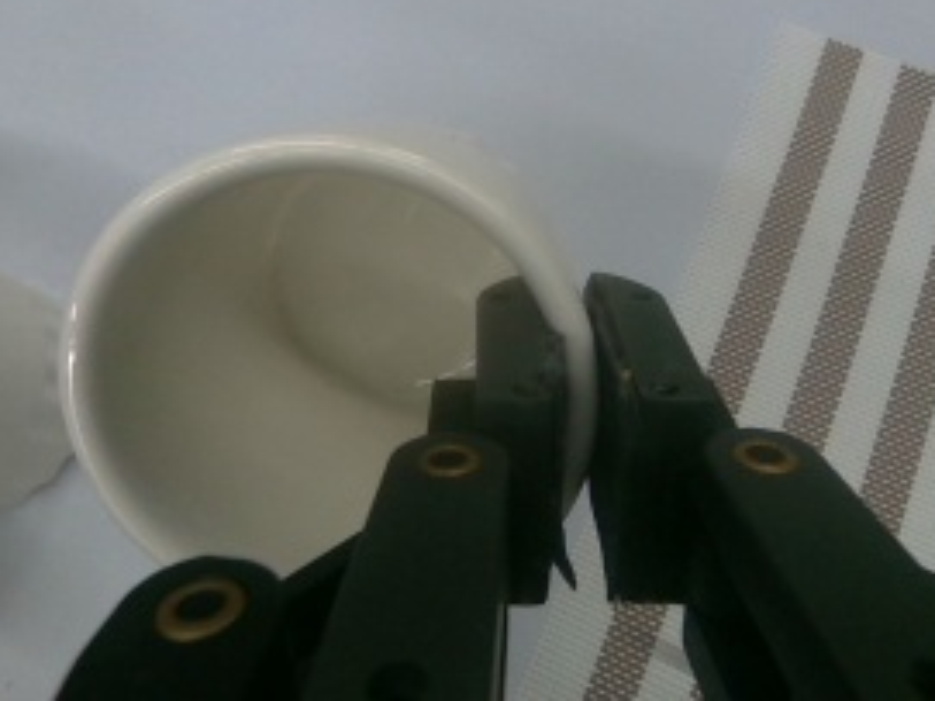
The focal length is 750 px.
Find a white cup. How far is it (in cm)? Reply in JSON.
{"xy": [194, 350], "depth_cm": 13.0}
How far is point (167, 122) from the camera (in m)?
0.228
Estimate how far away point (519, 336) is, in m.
0.089
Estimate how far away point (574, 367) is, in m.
0.091
